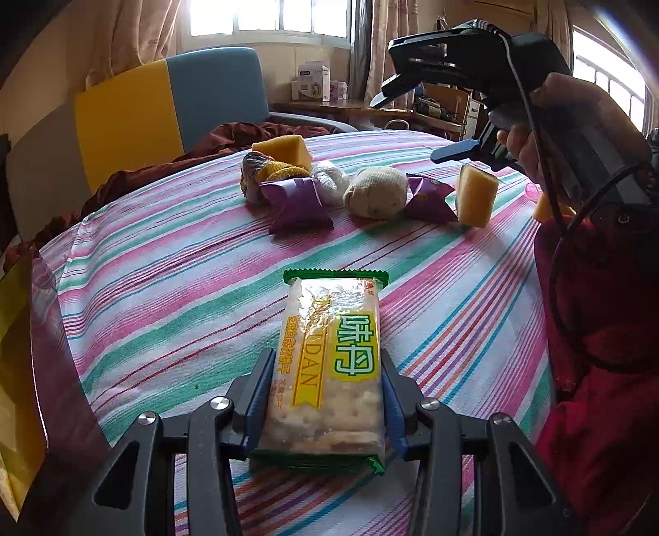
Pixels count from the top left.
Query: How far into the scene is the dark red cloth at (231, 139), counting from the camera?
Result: About 51.1 cm.
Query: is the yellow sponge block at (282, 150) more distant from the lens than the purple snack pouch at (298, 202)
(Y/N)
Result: Y.
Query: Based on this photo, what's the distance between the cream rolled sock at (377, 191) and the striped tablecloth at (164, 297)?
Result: About 18.9 cm.
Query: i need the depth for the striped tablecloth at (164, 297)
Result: About 15.3 cm.
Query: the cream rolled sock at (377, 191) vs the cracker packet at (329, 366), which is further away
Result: The cream rolled sock.
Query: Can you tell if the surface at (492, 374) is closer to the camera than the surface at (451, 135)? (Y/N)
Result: Y.
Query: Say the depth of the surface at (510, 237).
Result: About 22.2 cm.
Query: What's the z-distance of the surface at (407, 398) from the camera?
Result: About 8.0 cm.
